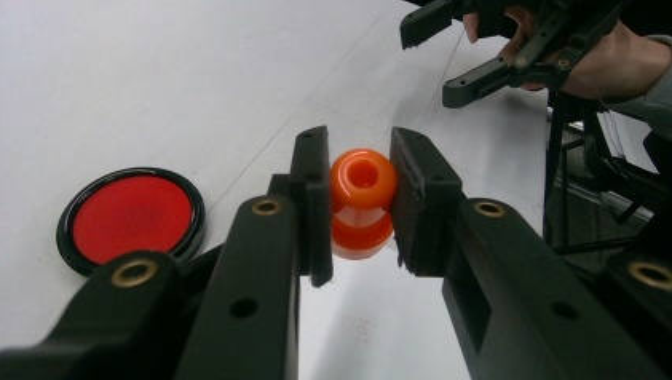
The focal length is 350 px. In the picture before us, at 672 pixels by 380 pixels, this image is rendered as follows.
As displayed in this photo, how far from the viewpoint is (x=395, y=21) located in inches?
15.35

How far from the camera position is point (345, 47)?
0.339 metres

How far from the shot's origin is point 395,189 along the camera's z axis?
0.340ft

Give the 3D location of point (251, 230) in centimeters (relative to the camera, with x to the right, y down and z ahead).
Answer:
(-1.7, 0.8, 7.0)

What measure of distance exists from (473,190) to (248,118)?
17.4 cm

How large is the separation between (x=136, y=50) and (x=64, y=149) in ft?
0.365

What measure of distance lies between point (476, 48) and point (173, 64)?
1.040 feet

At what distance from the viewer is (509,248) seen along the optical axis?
0.065 m

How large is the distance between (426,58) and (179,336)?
357mm

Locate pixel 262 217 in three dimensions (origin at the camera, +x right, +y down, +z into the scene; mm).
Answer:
(-16, 6, 74)

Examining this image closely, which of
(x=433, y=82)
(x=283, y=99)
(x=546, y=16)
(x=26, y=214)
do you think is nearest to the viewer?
(x=26, y=214)

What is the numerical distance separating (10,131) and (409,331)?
264mm

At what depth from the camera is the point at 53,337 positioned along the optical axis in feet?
0.152

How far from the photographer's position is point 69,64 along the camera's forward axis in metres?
0.254

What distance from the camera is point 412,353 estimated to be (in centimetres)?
17.6

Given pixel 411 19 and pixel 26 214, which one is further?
pixel 411 19

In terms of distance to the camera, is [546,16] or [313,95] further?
[313,95]

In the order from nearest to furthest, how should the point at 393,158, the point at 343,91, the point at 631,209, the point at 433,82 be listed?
the point at 393,158 → the point at 343,91 → the point at 433,82 → the point at 631,209

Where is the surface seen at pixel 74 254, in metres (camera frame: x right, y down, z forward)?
(-0.123, 0.030, 0.161)

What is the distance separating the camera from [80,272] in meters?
0.159

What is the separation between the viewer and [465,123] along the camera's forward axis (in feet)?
0.986

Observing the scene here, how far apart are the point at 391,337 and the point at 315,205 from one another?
12.6 centimetres

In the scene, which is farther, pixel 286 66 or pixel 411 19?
pixel 286 66
